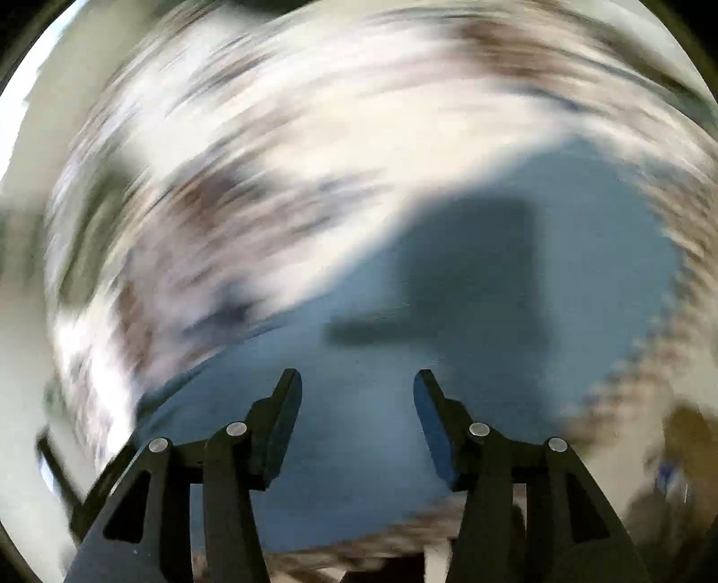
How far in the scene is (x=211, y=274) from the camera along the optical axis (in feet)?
0.45

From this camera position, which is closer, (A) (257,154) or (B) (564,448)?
(B) (564,448)

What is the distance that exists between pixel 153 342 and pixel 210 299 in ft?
0.28

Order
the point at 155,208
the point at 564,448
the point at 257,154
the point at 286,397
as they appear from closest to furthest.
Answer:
the point at 564,448 → the point at 286,397 → the point at 257,154 → the point at 155,208

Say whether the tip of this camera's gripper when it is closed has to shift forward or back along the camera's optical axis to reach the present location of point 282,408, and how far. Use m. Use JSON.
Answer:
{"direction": "back", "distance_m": 0.045}

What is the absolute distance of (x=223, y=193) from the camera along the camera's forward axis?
135 millimetres

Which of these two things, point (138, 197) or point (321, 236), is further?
point (138, 197)

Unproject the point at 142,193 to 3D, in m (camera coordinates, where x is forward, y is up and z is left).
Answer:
(0.183, 0.101, 0.196)

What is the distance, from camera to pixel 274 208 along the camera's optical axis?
0.398 feet

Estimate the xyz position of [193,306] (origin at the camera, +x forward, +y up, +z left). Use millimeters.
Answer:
(145, -1, 96)

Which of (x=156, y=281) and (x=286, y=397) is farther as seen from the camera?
(x=156, y=281)

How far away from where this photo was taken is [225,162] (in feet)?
0.44

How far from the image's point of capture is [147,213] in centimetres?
17.5

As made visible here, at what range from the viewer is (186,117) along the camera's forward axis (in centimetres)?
16.1

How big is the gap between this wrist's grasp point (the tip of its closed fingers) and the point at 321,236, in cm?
6.9

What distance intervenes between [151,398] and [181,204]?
0.16 meters

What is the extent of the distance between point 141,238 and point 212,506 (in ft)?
0.74

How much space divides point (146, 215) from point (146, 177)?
46 mm

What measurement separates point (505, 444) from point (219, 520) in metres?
0.07

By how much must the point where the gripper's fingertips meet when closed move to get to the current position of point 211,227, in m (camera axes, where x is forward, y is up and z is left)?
(0.009, 0.080, 0.083)

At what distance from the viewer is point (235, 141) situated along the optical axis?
0.13 meters

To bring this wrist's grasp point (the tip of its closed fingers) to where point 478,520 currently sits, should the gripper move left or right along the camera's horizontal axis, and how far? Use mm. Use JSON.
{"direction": "right", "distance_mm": 25}

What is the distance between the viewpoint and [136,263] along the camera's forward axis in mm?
182

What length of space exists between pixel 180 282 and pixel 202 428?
3.73 inches

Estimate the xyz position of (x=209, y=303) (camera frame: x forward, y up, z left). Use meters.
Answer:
(0.139, 0.001, 0.081)

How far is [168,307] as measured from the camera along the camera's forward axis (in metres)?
0.16

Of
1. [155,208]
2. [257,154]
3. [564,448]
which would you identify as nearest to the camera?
[564,448]
